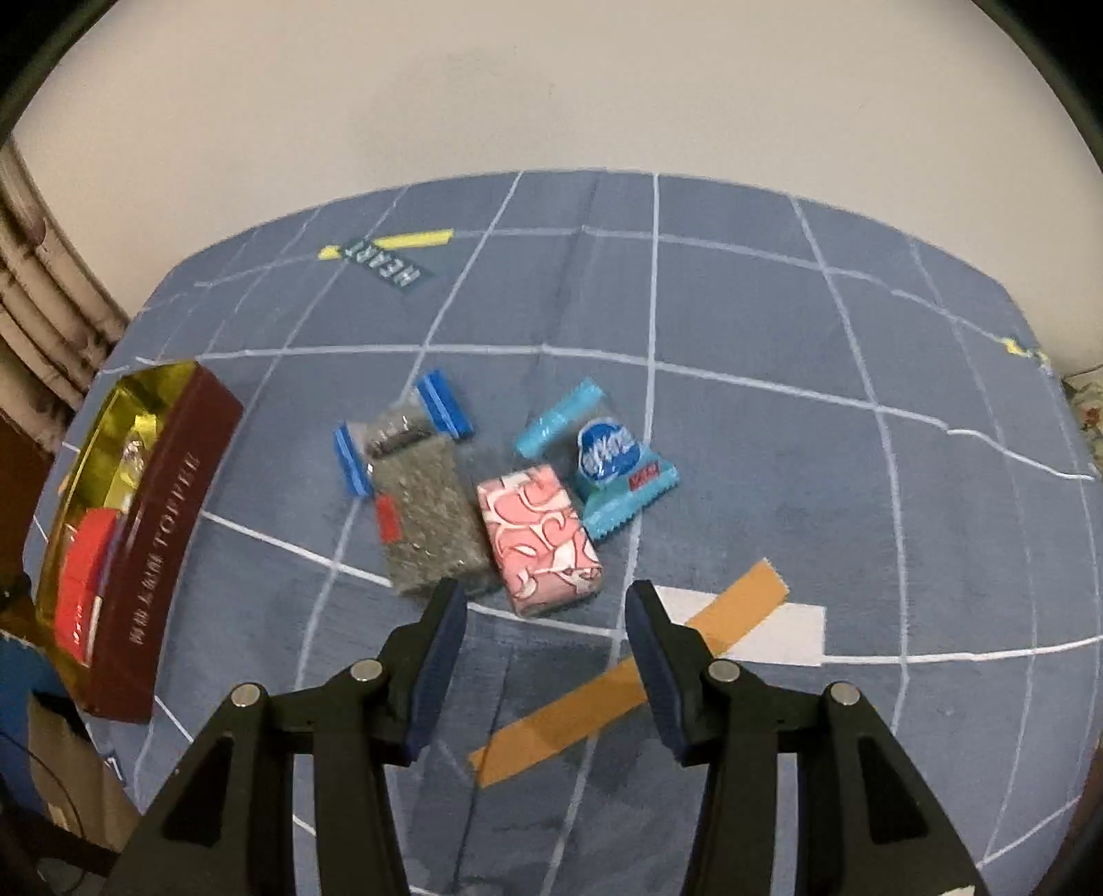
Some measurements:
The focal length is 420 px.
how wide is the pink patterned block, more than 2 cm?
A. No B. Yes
B.
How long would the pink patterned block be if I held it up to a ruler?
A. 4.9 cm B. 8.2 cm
A.
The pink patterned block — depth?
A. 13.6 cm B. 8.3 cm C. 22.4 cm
A.
